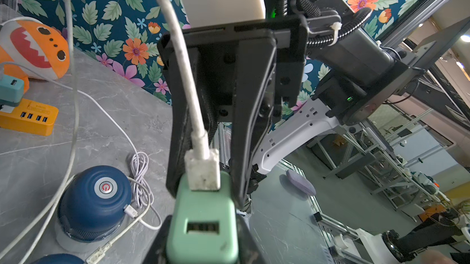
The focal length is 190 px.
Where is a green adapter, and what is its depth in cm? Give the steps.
Position in the image: (203, 236)
Opposite edges: (169, 229), (236, 228)
Span in the image = sqrt((236 - 169)**2 + (229 - 228)**2) = 67 px
True span ~ 2.4 cm
Depth = focal length * true span / span in the image = 190 * 2.4 / 67 = 6.8 cm
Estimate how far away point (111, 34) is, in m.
0.629
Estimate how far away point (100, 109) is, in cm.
49.6
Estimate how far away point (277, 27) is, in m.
0.114
